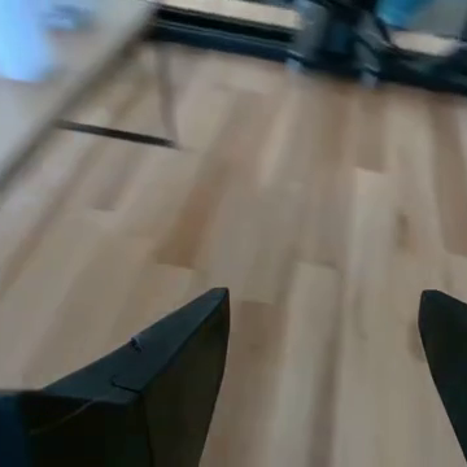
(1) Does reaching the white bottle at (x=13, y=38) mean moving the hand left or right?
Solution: Left.
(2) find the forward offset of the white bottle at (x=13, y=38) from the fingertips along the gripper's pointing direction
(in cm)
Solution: 16.8 cm.
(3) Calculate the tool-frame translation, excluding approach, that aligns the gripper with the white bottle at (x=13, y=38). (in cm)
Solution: 17.3 cm to the left, 8.2 cm up.
